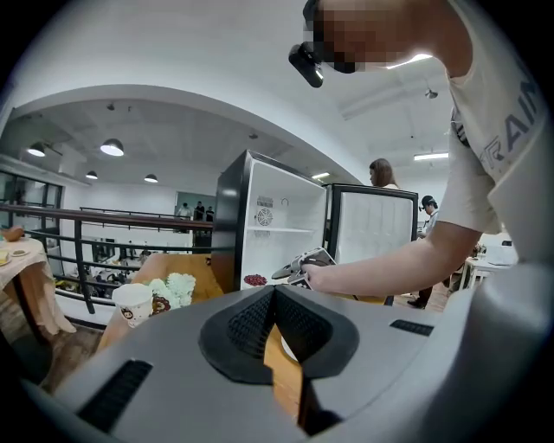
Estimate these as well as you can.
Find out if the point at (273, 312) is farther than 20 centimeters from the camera no
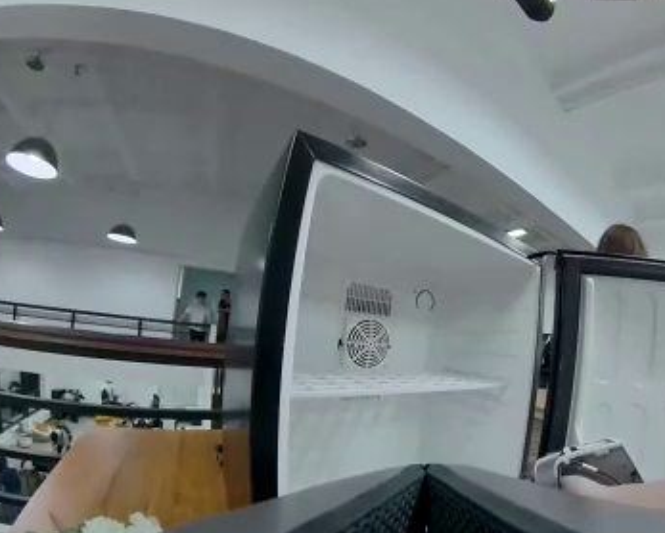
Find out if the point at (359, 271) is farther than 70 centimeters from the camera no
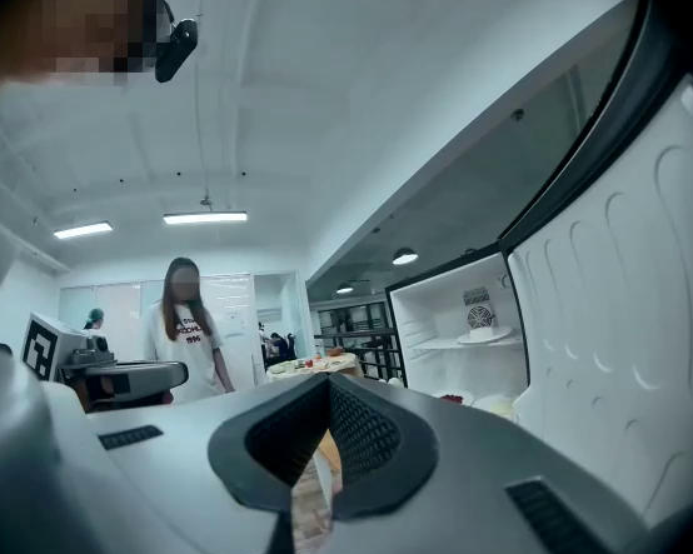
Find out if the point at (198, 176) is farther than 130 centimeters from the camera yes
